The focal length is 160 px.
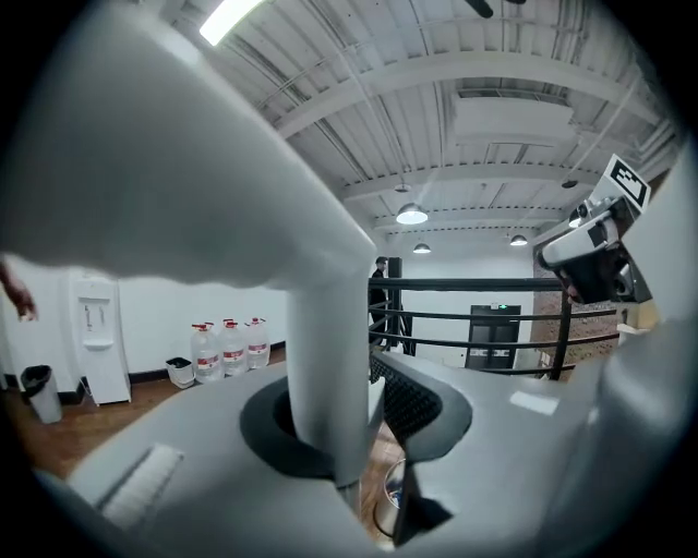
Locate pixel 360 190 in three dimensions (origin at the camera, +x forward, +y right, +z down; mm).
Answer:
(3062, 241, -1690)

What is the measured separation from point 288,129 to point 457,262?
5.728 m

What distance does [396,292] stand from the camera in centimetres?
203.7

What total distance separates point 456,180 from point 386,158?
1.216m

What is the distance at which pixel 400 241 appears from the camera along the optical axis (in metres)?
5.883

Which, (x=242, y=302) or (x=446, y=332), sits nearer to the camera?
(x=242, y=302)

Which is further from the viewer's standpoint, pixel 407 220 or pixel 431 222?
pixel 431 222

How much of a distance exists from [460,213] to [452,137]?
2628 mm

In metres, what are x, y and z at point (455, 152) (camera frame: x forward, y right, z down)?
(1.931, 1.657, -1.909)

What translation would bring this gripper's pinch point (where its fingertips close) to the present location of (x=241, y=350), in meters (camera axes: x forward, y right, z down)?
(1.250, -1.049, 0.686)

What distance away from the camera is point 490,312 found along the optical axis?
4.710m

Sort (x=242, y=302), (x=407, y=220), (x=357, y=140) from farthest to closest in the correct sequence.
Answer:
(x=407, y=220) > (x=357, y=140) > (x=242, y=302)

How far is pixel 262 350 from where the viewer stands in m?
1.540

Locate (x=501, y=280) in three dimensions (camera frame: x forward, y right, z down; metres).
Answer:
(0.779, 0.916, 0.035)

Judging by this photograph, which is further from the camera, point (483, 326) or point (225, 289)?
point (483, 326)

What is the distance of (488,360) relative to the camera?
186.13 inches

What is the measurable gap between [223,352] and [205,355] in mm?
189

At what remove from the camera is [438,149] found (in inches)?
77.52

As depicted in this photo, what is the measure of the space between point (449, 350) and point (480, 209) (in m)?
4.581

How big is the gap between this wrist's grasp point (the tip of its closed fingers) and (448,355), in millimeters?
6541

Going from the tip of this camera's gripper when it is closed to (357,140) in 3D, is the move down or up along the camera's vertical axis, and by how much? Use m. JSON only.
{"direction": "up", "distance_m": 2.020}

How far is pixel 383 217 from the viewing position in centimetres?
476.9

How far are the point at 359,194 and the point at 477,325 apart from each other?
6.016m

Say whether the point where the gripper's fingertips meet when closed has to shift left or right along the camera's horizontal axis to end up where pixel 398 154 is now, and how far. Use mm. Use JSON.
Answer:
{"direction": "right", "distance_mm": 790}

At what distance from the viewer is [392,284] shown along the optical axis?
43.66 inches

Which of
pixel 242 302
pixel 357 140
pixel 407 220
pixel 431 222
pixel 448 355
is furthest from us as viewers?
pixel 448 355

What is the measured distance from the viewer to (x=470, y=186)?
8.959ft
